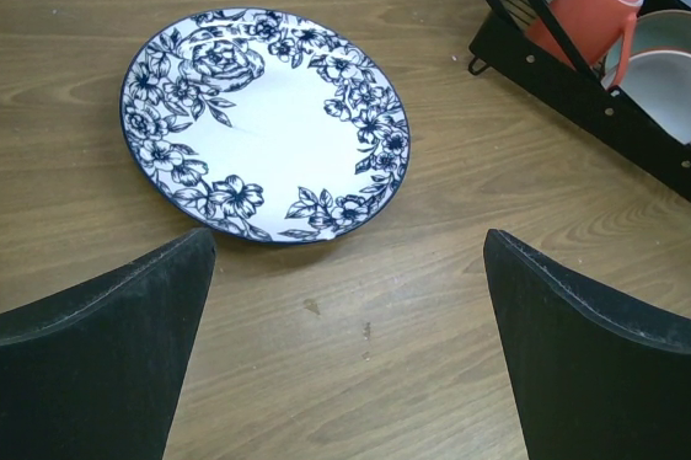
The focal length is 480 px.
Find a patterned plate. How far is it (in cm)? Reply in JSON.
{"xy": [262, 123], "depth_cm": 37.1}
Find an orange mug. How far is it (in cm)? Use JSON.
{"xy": [595, 10], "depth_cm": 45.5}
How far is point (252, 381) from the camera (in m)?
0.306
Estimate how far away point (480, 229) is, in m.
0.427
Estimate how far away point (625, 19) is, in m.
0.454
